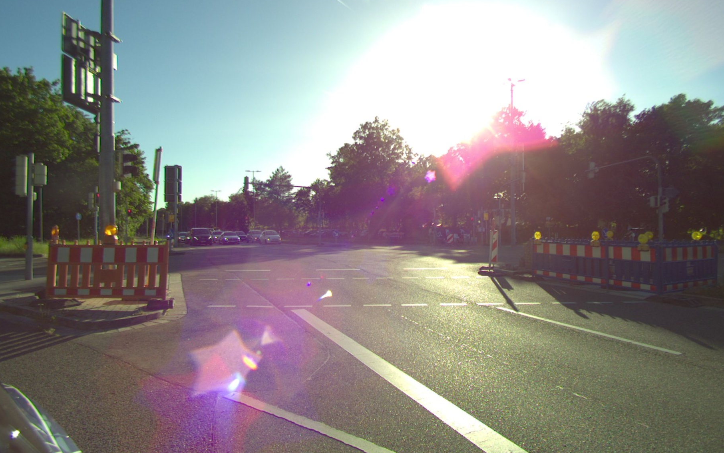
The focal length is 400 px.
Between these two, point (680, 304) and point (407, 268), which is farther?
point (407, 268)

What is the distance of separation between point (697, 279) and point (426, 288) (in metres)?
5.50

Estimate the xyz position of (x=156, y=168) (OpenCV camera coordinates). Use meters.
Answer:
(-4.10, -1.11, 7.87)

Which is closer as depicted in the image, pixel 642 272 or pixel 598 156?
pixel 642 272

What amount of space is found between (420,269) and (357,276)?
2.83 meters

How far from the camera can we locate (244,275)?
40.8 feet

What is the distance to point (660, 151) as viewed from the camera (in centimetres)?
4781

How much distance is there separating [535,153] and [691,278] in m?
43.9

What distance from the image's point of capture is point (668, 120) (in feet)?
153

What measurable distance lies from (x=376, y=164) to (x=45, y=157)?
3826 centimetres

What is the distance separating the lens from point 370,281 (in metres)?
10.8

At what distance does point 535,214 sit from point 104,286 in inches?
1810

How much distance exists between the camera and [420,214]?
52.0 m

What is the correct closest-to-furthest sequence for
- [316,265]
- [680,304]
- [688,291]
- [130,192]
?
1. [680,304]
2. [688,291]
3. [316,265]
4. [130,192]

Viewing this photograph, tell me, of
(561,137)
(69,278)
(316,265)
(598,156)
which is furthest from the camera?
(561,137)

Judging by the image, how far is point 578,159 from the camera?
1833 inches

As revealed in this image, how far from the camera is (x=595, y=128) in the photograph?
51.8m

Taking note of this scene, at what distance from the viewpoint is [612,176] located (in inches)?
1874

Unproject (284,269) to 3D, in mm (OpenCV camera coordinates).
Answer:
(-2784, 1491, 14315)

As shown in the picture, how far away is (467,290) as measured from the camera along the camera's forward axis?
30.3ft

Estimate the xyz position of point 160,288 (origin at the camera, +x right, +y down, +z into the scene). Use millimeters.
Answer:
(-4888, 1468, 9630)

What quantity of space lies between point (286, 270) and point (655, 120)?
51229mm

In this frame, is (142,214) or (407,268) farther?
(142,214)
